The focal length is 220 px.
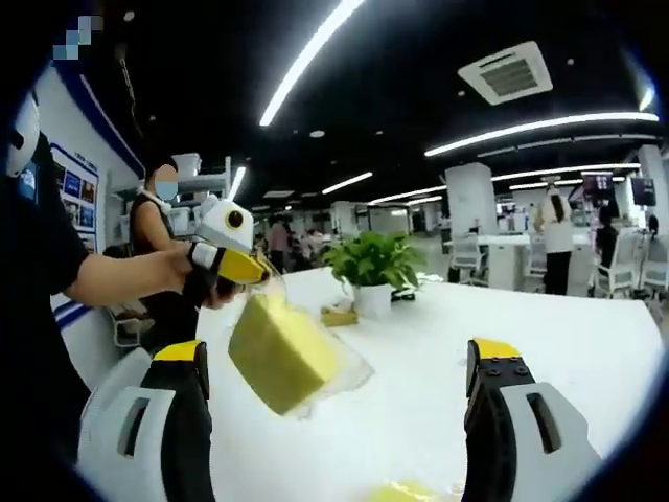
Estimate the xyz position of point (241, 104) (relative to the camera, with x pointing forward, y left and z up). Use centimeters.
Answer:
(216.3, 118.1, 179.9)

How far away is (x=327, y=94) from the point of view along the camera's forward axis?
2.252 meters

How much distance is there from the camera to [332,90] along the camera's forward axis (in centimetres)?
216.9

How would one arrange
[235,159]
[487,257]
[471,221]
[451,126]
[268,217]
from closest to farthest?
[487,257]
[451,126]
[235,159]
[471,221]
[268,217]

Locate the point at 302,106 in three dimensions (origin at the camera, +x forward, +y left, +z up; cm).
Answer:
(246.2, 44.2, 186.1)

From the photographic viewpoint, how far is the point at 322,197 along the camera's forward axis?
5581 mm

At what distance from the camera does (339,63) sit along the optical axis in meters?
1.688

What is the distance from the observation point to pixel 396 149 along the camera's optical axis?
12.565 ft

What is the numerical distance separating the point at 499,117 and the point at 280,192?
5106 millimetres

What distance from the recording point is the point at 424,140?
3411mm

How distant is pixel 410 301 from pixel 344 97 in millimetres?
2575

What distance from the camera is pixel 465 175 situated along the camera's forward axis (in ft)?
14.641

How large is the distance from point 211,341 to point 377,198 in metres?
5.208

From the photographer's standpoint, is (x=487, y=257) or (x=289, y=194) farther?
(x=289, y=194)

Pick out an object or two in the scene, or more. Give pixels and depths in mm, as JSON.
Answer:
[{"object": "yellowish silicone block", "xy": [280, 355], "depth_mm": 130}, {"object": "potted plant", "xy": [372, 270], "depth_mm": 732}]

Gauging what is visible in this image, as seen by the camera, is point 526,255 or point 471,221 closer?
point 526,255

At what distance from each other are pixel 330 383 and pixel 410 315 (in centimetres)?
70.7

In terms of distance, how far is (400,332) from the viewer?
0.636m
